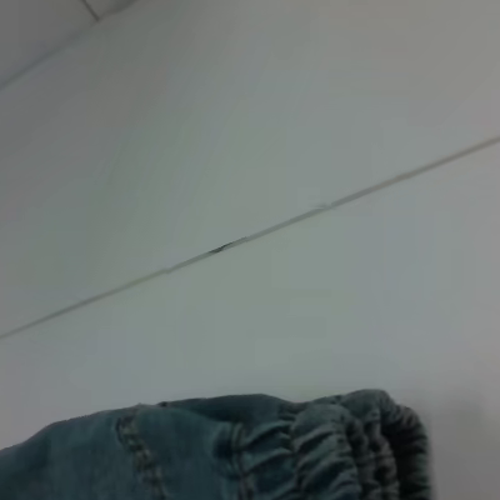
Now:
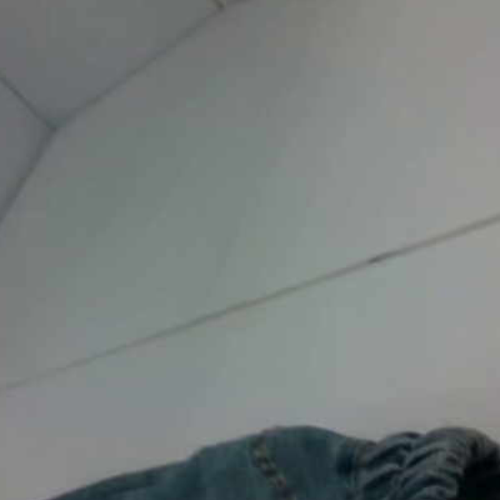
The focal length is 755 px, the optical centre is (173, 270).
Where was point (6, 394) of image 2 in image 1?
out of view
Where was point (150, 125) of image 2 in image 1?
[23, 131]
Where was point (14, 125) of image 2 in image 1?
out of view
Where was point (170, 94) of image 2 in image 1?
[45, 102]
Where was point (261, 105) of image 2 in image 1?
[126, 111]
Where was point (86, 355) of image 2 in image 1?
out of view
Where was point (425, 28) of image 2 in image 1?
[273, 40]
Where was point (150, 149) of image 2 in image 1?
[21, 154]
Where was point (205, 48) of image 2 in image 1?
[81, 58]
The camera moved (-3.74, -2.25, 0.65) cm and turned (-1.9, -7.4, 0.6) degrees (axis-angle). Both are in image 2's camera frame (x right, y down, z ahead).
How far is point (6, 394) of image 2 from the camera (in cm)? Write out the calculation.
In image 1: out of view, so can't triangulate
Estimated depth ~ 72.8 cm
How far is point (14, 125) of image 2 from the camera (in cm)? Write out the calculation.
In image 1: out of view, so can't triangulate
Estimated depth ~ 119.1 cm
